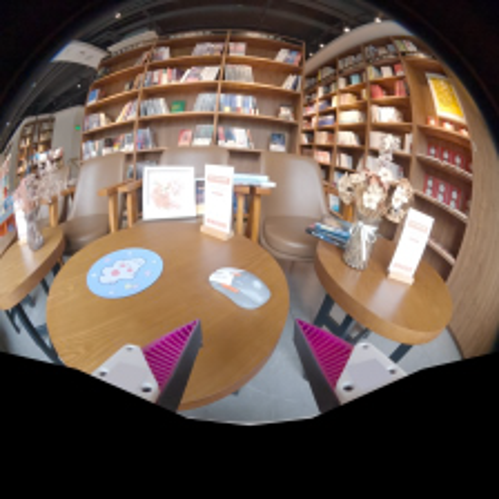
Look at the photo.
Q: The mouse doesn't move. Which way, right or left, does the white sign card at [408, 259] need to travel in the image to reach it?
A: left
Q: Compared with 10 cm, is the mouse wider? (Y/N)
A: N
